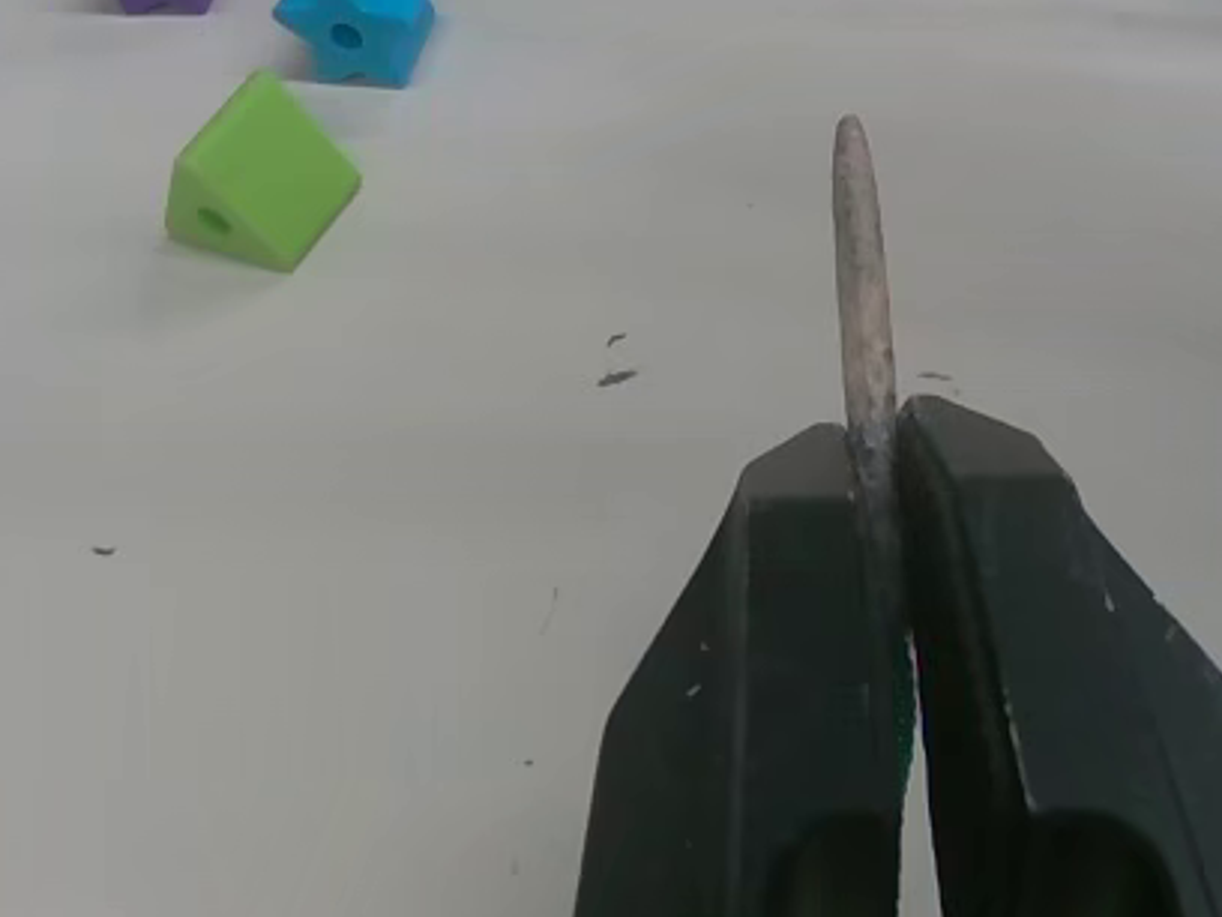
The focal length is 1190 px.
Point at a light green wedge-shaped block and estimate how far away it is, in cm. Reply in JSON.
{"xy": [265, 181], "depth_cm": 24.6}
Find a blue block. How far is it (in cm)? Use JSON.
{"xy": [357, 1], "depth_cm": 27.0}
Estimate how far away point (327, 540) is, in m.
0.212
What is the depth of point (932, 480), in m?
0.080
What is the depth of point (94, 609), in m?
0.206
